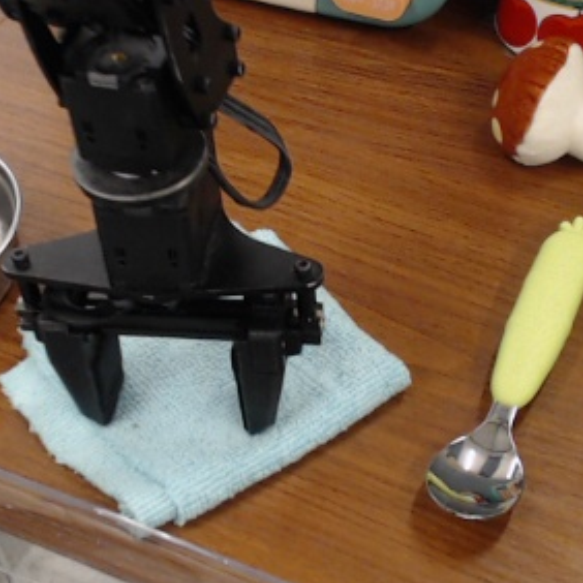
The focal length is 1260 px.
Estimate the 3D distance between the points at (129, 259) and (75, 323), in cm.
3.8
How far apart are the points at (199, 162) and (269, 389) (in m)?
0.09
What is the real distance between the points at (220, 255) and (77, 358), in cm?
5.9
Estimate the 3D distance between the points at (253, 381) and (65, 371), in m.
0.06
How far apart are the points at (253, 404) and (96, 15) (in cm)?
15.3
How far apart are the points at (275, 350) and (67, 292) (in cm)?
7.0
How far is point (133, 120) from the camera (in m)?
0.34
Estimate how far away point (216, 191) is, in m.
0.40
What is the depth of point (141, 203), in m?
0.35
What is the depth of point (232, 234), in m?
0.40
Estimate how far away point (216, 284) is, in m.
0.38
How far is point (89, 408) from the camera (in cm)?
42.7
